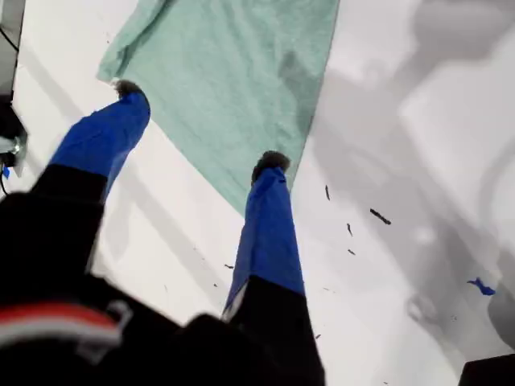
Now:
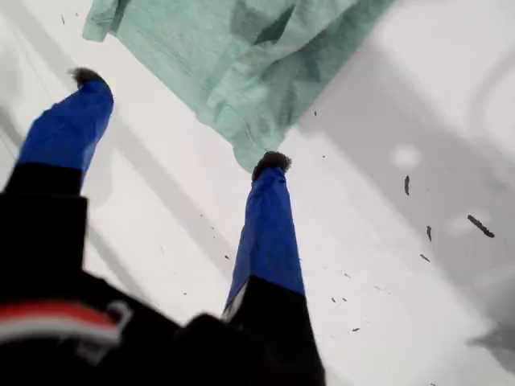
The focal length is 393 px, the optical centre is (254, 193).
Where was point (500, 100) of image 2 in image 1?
[370, 122]
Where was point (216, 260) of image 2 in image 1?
[208, 291]
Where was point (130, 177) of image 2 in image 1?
[143, 227]
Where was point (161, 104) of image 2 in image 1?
[166, 164]
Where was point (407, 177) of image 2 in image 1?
[326, 186]
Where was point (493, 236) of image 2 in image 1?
[390, 223]
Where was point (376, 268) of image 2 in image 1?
[321, 269]
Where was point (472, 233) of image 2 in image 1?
[377, 224]
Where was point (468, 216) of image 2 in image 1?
[370, 210]
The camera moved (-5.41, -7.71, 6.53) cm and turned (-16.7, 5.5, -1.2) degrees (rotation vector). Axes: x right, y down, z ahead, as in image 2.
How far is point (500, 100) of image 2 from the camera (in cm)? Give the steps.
In image 1: (370, 122)
Lens distortion: small
With the camera's turn undone = (370, 122) rotated by (16.7, -5.5, 1.2) degrees = (342, -1)
Parallax in x = 342 - 500 = -158 px
Pixels from centre = 342 - 254 = 88 px
Depth = (focal length * move right - pixels from centre * move ahead) / parallax = (393 * (-5.41) - 88 * 6.53) / (-158) = (-2126.13 - 574.64) / (-158) = -2700.77 / (-158) = 17.1 cm
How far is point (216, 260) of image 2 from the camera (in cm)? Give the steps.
In image 1: (208, 291)
Lens distortion: small
With the camera's turn undone = (208, 291) rotated by (16.7, -5.5, 1.2) degrees = (170, 174)
Parallax in y = 174 - 260 = -86 px
Pixels from centre = 174 - 193 = -19 px
Depth = (focal length * move down - pixels from centre * move ahead) / parallax = (393 * (-7.71) - (-19) * 6.53) / (-86) = (-3030.03 - (-124.07)) / (-86) = -2905.96 / (-86) = 33.8 cm
